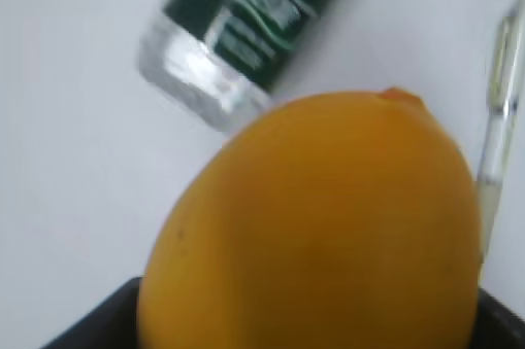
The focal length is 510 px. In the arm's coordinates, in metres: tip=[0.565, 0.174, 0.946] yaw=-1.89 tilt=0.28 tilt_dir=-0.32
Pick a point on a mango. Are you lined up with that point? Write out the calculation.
Mango: at (314, 271)
Going straight down, the gripper lands at: (299, 328)
Error right in the image ≈ 0.001 m
Error up in the image ≈ 0.025 m
Image right, in the arm's axes = (cos(yaw), sin(yaw)) = (cos(-1.89), sin(-1.89)) = (-0.314, -0.949)
Image up, in the arm's axes = (-sin(yaw), cos(yaw)) = (0.949, -0.314)
Move = error right × image right + error up × image up = 0.001 × (-0.314, -0.949) + 0.025 × (0.949, -0.314) = (0.023, -0.009) m
Goal = tip + move = (0.565, 0.174) + (0.023, -0.009) = (0.588, 0.165) m
Distance to move = √(0.023² + (-0.009)²) = 0.025 m
Lined up (within 0.02 m)? 0.025 ≥ 0.02, so no
